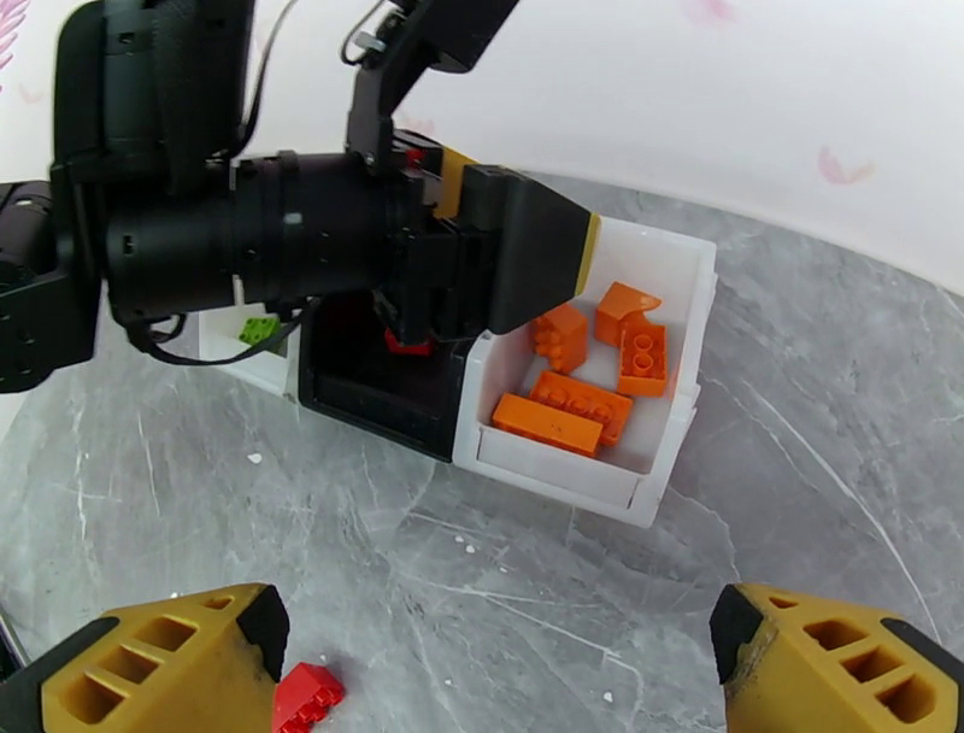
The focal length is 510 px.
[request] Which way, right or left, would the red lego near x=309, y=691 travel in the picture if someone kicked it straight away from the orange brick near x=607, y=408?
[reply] Left.
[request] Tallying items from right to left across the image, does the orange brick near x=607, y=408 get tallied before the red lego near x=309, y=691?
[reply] Yes.
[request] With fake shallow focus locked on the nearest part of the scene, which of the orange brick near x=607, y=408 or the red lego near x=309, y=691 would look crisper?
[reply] The red lego.
